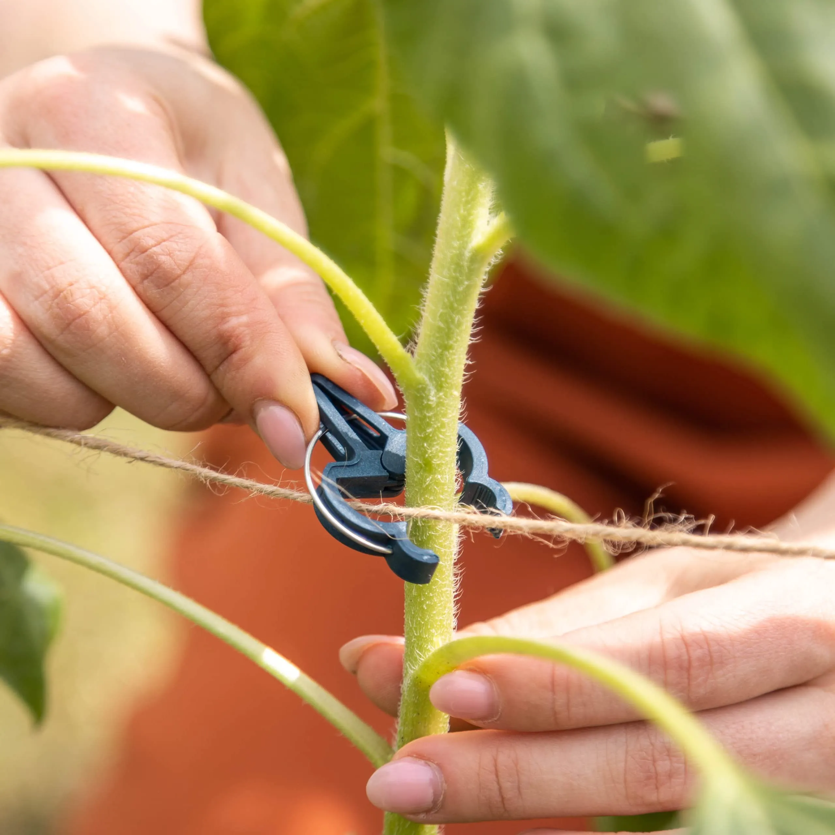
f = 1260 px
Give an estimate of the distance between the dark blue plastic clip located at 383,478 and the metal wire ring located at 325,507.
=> 0.018m
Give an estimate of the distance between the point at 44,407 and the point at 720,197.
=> 0.148m
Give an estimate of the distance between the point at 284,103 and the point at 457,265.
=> 0.104m
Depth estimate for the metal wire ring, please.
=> 0.231m
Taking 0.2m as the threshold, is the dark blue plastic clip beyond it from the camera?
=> yes
